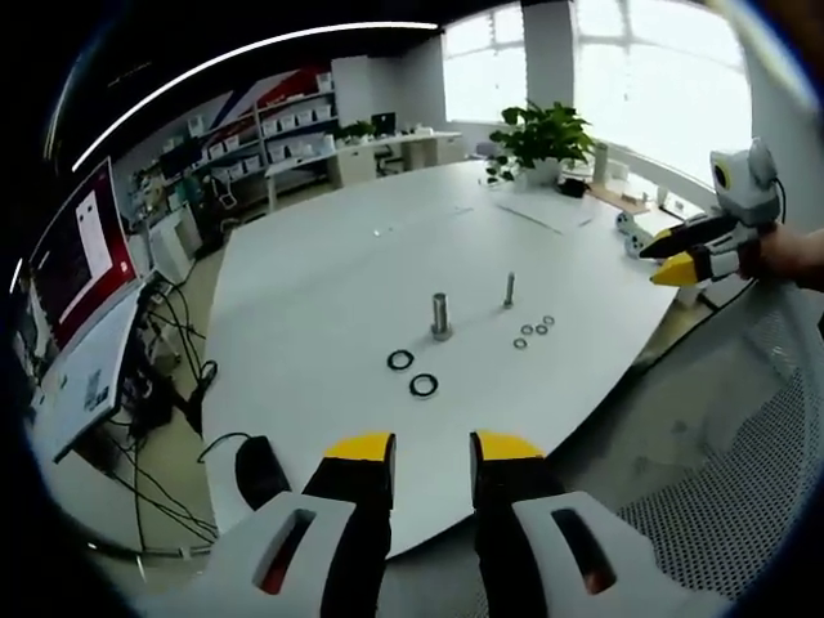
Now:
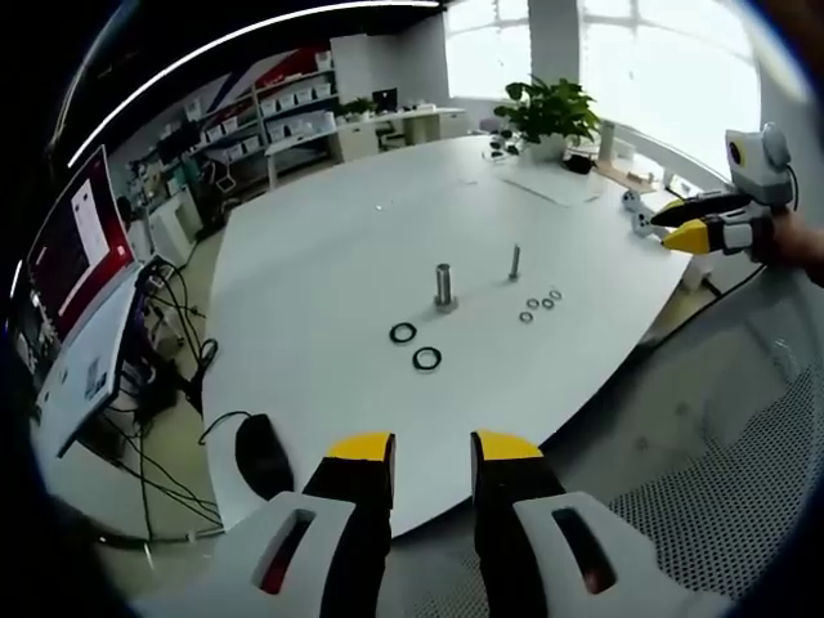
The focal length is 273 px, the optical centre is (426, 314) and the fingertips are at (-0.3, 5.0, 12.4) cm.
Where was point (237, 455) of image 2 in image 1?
[237, 475]
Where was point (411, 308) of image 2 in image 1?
[408, 336]
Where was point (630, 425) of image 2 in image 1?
[625, 445]
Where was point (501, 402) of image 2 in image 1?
[497, 425]
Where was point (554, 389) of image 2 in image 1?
[548, 412]
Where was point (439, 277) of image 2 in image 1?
[436, 306]
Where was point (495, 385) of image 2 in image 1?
[490, 410]
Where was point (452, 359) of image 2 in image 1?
[449, 385]
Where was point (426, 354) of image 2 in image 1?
[423, 381]
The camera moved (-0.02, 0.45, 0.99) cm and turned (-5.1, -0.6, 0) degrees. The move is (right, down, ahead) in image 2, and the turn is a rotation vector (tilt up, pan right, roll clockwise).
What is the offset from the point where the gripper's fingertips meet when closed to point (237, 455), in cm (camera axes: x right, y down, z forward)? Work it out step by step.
Match in image 1: (237, 475)
Lens distortion: too large to triangulate
Depth ≈ 21.8 cm
Right of the camera ≈ -21.0 cm
Down from the camera ≈ 15.6 cm
From the fingertips = (right, down, depth) − fingertips = (-21.0, 15.6, 21.8) − (-0.3, 5.0, 12.4) = (-20.7, 10.6, 9.4) cm
Between the fingers? no
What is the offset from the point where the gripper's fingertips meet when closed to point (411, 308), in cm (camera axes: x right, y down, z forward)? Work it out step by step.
Match in image 1: (408, 336)
Lens distortion: small
With the camera's turn undone = (408, 336) rotated by (5.1, 0.6, 0) degrees = (411, 312)
Shift in y = 312 − 308 = 4 px, too small to triangulate
Depth ≈ 38.2 cm
Right of the camera = (x − centre x) × depth / focal length = (411 − 426) × 38.2 / 273 = -2.1 cm
Down from the camera = (y − centre y) × depth / focal length = (308 − 314) × 38.2 / 273 = -0.8 cm
From the fingertips = (right, down, depth) − fingertips = (-2.1, -0.8, 38.2) − (-0.3, 5.0, 12.4) = (-1.8, -5.8, 25.8) cm
Between the fingers? no
